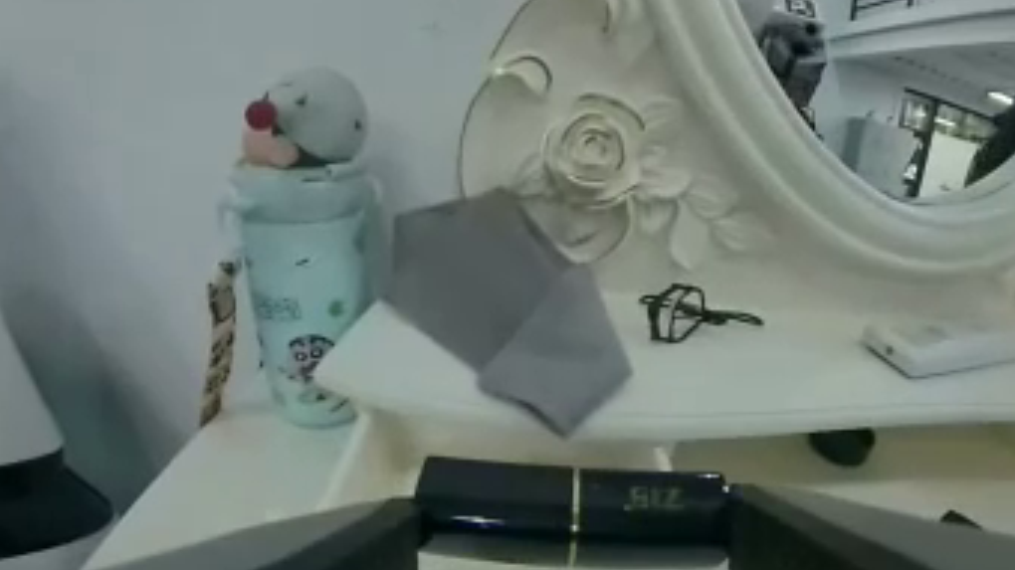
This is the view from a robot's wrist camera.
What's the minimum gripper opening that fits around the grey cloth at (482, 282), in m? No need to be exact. I'd estimate 0.08m.
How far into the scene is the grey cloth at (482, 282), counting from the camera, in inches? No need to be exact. 9in, roughly.
